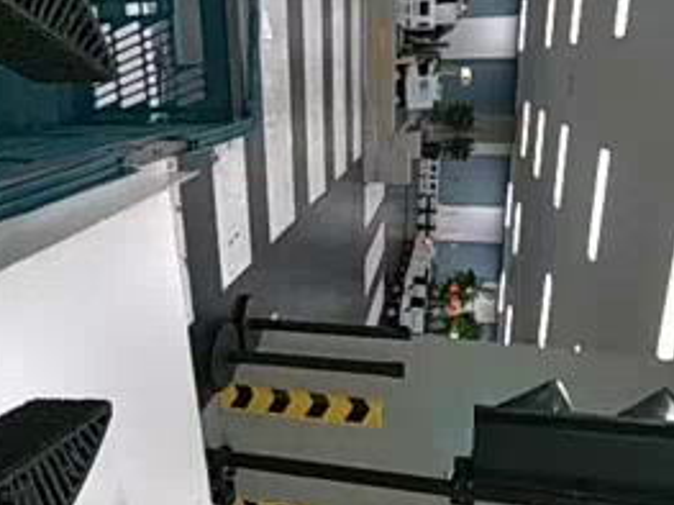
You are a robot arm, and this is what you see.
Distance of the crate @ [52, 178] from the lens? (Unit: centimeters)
22.5 centimeters.
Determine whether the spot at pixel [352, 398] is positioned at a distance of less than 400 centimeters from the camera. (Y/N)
Y.
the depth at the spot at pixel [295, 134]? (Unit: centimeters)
372.4 centimeters.
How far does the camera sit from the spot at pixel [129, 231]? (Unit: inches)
21.8 inches.
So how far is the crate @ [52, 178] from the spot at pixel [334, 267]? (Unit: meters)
5.120 meters.
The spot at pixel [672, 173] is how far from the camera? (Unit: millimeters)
4196 millimeters.
